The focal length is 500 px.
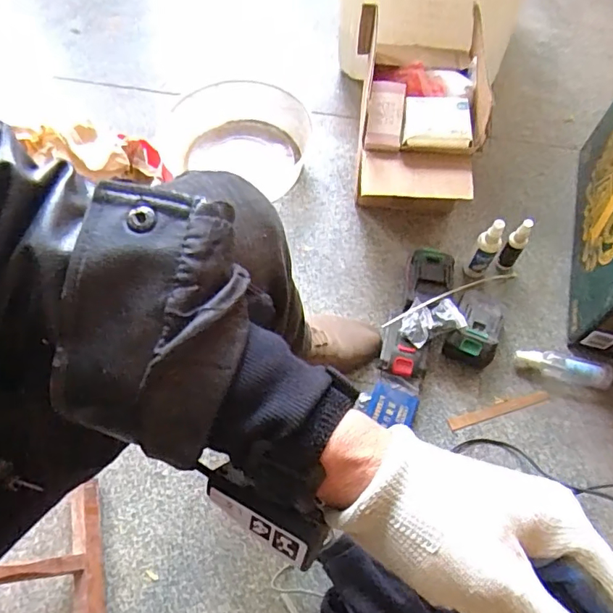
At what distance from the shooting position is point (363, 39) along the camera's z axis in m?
0.824

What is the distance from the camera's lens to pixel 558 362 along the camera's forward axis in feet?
2.500

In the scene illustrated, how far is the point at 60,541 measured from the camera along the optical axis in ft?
2.251

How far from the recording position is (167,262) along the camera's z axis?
0.230 m

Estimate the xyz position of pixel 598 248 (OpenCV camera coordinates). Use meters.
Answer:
(0.442, -0.087, 0.766)

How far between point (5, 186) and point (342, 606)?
21.49 inches

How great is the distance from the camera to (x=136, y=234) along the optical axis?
231 mm

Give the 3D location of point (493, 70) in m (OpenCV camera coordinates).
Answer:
(0.361, -0.455, 0.974)

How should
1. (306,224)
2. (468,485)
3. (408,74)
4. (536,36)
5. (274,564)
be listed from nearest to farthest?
(468,485) < (274,564) < (408,74) < (306,224) < (536,36)

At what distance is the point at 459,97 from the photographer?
769 millimetres

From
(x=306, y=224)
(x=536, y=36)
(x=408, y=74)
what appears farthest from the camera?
(x=536, y=36)

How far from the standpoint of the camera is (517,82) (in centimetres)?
98.8

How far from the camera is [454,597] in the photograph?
0.657 ft

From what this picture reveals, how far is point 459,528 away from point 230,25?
1136 mm

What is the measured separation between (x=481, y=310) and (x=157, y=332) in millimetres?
630

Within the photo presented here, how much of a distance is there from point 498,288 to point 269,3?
779mm

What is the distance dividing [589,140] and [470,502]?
3.086 ft

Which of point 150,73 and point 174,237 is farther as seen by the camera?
point 150,73

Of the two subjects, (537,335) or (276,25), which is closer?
(537,335)

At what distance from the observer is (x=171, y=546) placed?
2.241 ft

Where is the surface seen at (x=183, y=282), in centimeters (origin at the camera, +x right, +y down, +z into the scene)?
(-5.6, -1.1, 22.8)

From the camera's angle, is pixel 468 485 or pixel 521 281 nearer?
pixel 468 485

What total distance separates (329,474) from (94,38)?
3.973 feet
